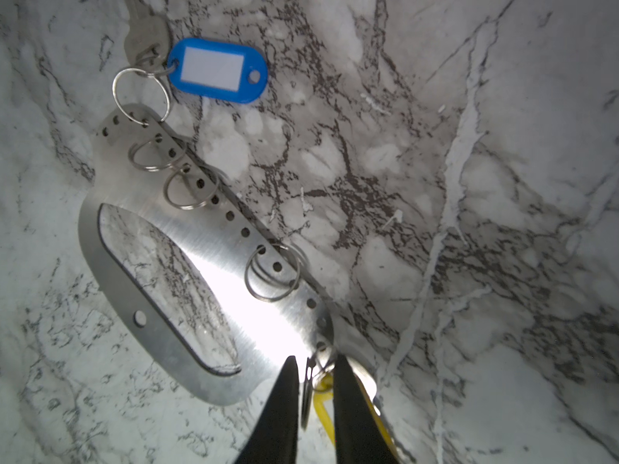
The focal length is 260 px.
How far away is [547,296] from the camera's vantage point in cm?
9.2

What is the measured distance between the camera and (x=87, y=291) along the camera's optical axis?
143 millimetres

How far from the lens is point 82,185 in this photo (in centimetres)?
14.0

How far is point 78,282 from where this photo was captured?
0.472ft

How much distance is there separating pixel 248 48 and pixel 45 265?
0.511 feet

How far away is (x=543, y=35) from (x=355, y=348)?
0.427 ft

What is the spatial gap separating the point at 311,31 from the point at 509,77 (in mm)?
78

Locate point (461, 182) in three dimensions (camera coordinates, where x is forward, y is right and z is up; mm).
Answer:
(97, 58, 18)

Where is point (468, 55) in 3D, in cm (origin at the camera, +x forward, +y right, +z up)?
(9.3, 6.0, 6.2)

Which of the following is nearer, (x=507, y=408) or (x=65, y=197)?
(x=507, y=408)

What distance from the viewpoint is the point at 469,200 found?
9.6cm

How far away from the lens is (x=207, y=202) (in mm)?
118

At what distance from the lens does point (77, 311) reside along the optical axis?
0.145m

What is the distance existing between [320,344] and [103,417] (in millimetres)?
127

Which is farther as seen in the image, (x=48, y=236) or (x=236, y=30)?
(x=48, y=236)

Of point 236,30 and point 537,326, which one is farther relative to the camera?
point 236,30

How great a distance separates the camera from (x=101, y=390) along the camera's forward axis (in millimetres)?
144

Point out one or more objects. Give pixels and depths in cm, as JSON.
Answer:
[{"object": "yellow tag", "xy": [321, 406], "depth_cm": 11.3}, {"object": "blue tag", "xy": [218, 70], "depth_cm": 11.5}]
